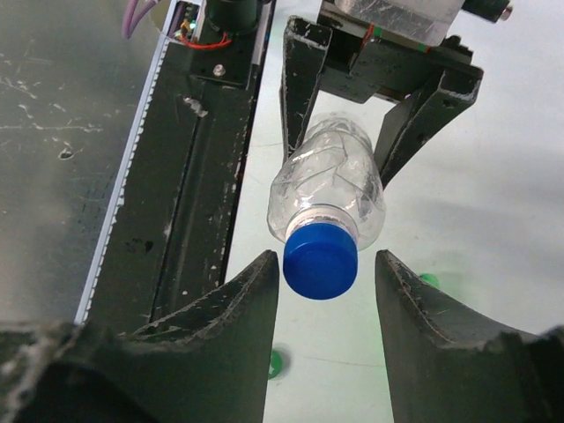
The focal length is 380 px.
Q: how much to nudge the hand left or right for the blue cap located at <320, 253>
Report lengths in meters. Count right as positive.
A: -0.002
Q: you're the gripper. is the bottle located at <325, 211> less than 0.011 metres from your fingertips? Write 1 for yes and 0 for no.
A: 0
